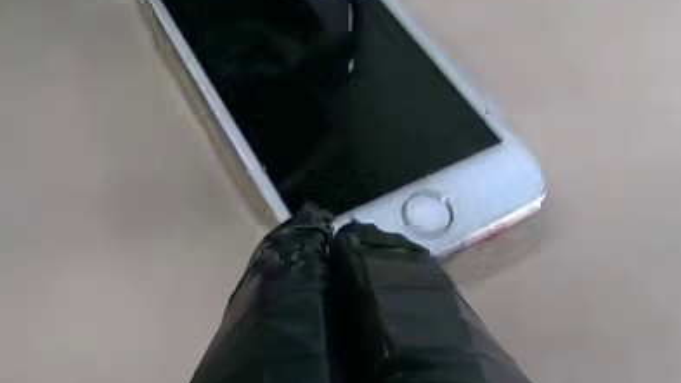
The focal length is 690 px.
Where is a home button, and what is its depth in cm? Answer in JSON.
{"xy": [427, 214], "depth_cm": 14.8}
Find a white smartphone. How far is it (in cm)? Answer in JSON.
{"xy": [408, 153], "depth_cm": 15.6}
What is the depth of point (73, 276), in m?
0.15
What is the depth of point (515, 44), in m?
0.17
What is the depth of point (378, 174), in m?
0.15
